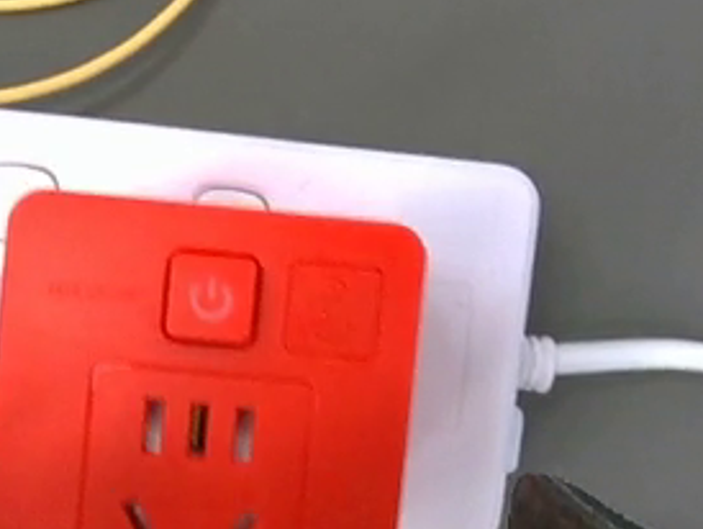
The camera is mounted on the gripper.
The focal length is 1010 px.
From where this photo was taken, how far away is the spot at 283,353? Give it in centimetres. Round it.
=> 14 cm.
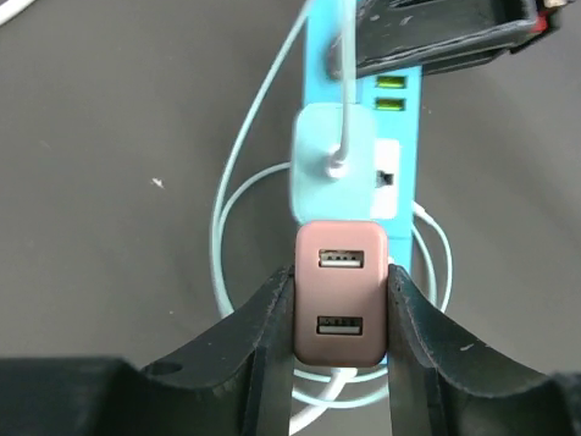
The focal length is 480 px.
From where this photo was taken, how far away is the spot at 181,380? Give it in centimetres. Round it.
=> 7 cm.
